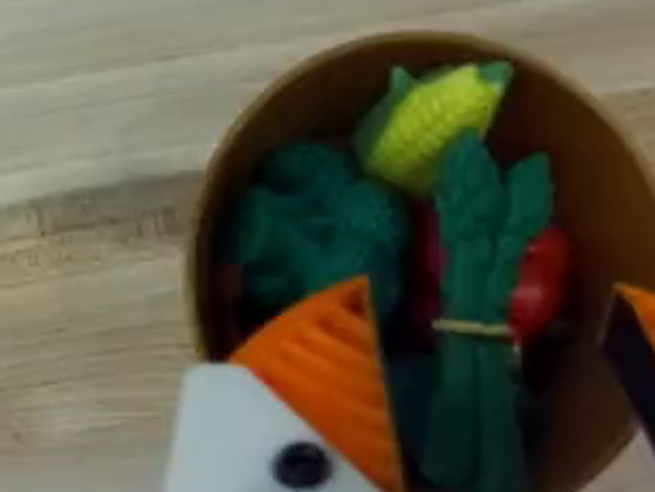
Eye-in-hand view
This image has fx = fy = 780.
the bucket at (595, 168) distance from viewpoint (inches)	9.4
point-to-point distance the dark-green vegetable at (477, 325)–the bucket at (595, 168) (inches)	2.5
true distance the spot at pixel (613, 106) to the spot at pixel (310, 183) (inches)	6.3
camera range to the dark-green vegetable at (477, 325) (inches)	8.5
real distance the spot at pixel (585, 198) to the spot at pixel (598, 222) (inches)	0.3
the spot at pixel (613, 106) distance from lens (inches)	13.0
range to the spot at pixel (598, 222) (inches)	9.8
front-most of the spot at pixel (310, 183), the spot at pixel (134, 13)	spot at pixel (310, 183)
